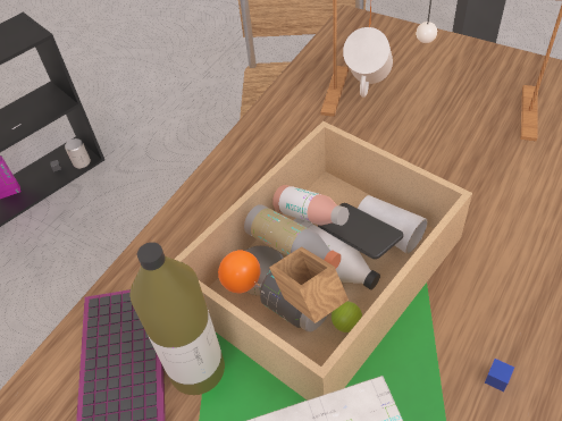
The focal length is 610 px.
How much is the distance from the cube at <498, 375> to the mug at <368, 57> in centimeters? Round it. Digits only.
65
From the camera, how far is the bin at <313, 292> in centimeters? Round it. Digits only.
83
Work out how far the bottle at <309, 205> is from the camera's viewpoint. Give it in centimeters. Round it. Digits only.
101
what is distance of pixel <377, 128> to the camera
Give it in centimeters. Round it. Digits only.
127
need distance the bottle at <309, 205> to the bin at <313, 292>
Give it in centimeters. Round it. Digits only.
21
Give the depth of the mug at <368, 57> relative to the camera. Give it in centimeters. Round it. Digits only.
121
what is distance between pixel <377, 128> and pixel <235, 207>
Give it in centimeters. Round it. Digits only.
42
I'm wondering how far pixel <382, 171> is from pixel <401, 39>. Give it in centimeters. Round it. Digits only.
52
